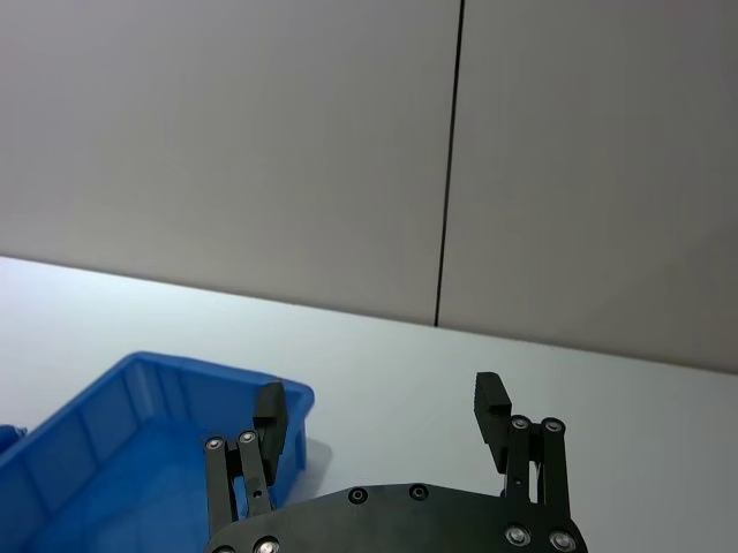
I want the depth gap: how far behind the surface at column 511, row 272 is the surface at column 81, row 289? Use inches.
Just about 5.0 inches.

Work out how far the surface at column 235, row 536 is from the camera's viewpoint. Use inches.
4.1 inches.

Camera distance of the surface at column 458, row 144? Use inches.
Maybe 18.4 inches.

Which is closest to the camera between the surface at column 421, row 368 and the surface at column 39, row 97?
It's the surface at column 421, row 368.

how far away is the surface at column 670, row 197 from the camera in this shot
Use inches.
That's 16.7 inches.

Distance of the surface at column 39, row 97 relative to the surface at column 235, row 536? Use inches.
About 27.2 inches, straight-line.

